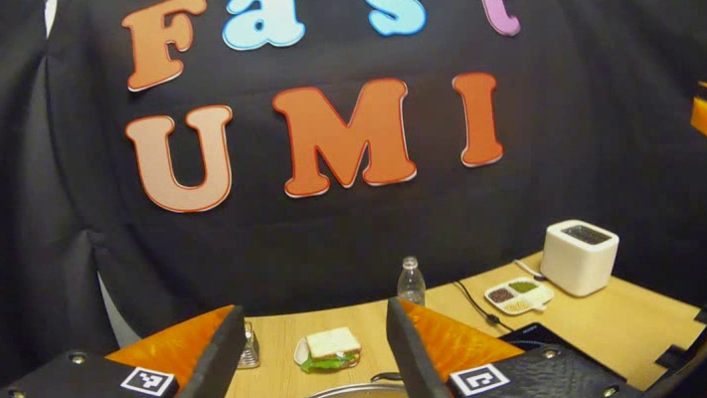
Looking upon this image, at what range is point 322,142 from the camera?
2.195ft

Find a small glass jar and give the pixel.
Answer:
(250, 351)

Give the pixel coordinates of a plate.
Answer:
(302,351)

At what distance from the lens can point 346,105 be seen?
2.181ft

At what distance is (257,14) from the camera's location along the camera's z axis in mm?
564

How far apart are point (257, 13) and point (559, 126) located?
83.1 cm

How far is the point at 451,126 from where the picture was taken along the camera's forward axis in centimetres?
72.3

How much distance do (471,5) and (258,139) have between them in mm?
680

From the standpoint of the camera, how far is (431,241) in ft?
2.65

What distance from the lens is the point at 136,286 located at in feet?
2.28

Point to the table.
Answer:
(626, 323)

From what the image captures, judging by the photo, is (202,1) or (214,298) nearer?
(202,1)

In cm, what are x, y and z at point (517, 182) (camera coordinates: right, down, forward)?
(43.6, -3.2, 76.5)

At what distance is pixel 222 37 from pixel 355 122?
1.212ft

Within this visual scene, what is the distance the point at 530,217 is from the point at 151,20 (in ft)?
3.66

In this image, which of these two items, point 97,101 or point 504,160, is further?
point 504,160

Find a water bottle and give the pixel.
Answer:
(409, 281)

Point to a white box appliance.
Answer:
[579,257]

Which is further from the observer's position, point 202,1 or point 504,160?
point 504,160

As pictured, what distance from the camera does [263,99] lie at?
616 mm

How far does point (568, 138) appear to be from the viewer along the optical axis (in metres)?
0.72

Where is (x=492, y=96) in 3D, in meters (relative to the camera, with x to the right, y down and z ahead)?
(0.365, -0.279, 0.718)
